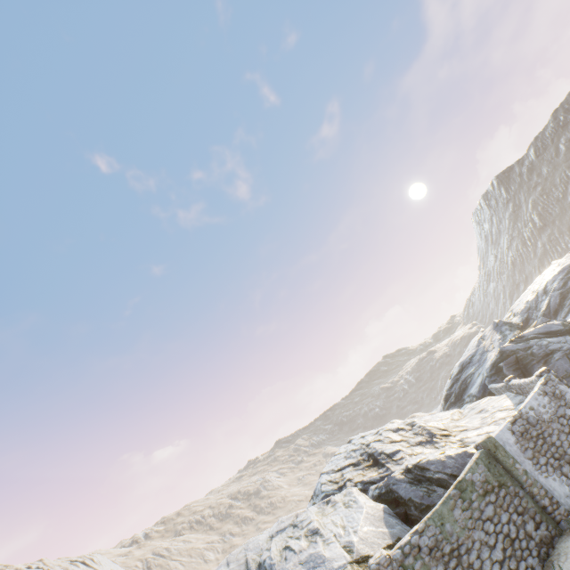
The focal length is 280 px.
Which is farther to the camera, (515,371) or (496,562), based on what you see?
(515,371)

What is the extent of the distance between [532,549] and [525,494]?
1.61 meters

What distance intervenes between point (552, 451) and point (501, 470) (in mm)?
2698

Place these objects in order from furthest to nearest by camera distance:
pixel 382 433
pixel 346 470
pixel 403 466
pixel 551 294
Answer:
pixel 551 294 → pixel 382 433 → pixel 346 470 → pixel 403 466

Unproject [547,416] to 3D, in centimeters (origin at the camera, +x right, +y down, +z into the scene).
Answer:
(1165, 583, 1266)

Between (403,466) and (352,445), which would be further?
(352,445)

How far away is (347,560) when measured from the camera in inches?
391

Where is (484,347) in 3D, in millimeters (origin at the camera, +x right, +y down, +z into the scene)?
(21095, 6654, 30203)

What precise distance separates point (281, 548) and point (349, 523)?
321 cm

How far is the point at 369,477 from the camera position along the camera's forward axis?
55.4 feet

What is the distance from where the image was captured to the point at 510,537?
31.6ft

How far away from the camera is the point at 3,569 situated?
32.8m

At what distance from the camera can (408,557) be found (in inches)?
354

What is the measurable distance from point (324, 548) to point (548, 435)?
10.4 metres

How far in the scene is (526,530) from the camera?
980 centimetres

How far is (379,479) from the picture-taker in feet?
53.6

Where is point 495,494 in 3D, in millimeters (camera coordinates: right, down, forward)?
(7691, 7658, 10406)

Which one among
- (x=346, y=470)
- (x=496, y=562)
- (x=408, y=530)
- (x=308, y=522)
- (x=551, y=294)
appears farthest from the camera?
(x=551, y=294)

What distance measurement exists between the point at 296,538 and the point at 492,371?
21898 millimetres

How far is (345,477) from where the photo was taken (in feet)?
59.7

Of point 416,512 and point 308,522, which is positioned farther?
point 308,522

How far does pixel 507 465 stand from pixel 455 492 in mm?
2541

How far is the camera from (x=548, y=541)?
9.65 meters
